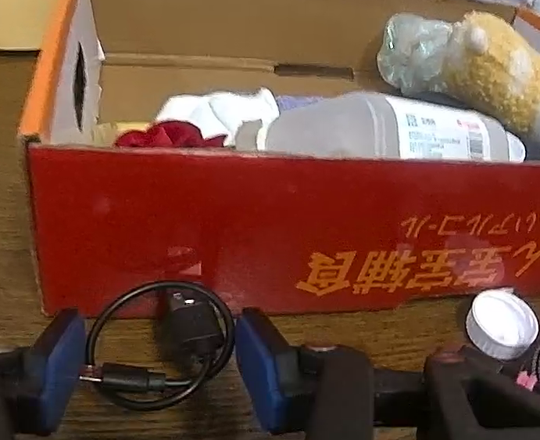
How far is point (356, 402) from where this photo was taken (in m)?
0.087

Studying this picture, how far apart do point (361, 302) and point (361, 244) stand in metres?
0.031

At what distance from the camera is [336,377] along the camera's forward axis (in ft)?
0.314

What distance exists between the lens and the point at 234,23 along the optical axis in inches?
14.26

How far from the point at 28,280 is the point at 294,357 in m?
0.129

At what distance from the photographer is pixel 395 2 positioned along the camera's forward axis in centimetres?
37.6

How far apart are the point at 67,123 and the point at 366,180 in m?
0.108

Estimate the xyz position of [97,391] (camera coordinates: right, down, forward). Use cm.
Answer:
(-5.2, 5.4, 17.0)

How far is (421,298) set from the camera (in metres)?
0.228

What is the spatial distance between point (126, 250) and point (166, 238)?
0.042 ft

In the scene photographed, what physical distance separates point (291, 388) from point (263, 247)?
0.081 meters

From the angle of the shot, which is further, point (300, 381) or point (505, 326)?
point (505, 326)

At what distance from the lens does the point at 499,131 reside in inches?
8.83

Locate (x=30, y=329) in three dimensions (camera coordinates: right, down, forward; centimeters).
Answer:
(-8.0, 3.8, 18.5)

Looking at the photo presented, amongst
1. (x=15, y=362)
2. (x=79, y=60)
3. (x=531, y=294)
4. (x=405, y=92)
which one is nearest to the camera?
(x=15, y=362)

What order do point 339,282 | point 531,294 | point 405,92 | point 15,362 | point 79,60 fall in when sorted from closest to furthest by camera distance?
1. point 15,362
2. point 339,282
3. point 531,294
4. point 79,60
5. point 405,92

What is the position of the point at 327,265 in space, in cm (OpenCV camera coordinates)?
(1.9, 1.5, 19.4)

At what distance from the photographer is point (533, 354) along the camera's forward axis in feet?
0.667

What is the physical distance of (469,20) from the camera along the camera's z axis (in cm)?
30.7

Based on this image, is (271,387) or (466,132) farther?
(466,132)

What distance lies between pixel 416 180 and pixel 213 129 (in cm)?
12.4

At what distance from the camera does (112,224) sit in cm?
16.5

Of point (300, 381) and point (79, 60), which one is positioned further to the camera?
point (79, 60)
